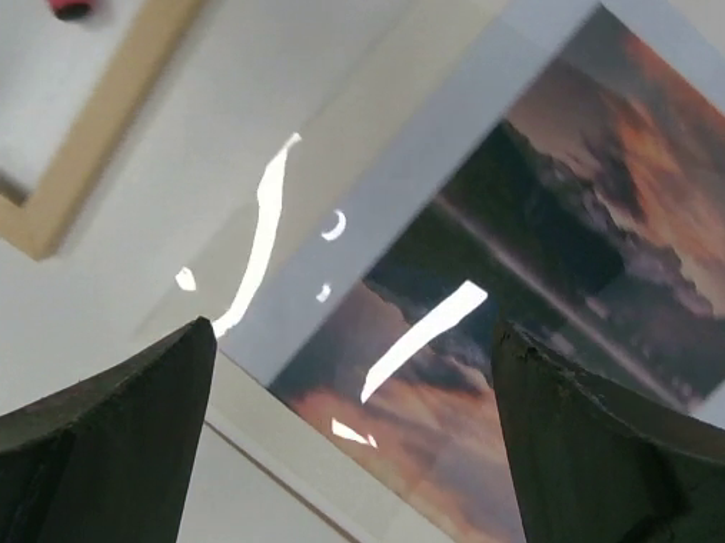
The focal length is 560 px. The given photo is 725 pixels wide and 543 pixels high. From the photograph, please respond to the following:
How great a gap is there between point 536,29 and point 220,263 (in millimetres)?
215

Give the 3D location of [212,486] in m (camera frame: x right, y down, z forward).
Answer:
(-0.093, 0.133, 0.351)

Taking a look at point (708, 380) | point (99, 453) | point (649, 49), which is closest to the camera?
point (99, 453)

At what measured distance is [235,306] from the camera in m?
0.327

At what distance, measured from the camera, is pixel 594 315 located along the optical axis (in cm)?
31.9

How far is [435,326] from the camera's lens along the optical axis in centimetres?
32.4

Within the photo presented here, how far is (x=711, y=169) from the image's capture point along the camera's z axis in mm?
301

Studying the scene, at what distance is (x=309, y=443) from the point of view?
13.45 inches

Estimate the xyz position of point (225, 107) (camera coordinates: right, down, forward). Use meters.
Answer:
(-0.075, -0.090, 0.305)

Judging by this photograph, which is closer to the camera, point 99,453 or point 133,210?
point 99,453

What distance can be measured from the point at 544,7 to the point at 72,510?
0.995ft

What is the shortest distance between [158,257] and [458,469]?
218mm

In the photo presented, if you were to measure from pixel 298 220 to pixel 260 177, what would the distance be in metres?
0.031

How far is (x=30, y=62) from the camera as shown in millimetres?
305

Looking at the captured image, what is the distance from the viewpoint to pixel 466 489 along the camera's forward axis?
34.3 centimetres

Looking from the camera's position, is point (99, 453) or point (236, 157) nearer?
point (99, 453)

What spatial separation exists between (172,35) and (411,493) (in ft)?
0.980

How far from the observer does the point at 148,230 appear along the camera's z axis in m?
0.320

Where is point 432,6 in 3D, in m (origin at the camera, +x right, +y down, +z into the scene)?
(0.037, -0.140, 0.290)

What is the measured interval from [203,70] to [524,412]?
0.847 ft

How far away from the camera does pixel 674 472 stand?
0.065 metres

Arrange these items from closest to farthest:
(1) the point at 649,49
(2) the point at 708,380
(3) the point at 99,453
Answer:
1. (3) the point at 99,453
2. (1) the point at 649,49
3. (2) the point at 708,380
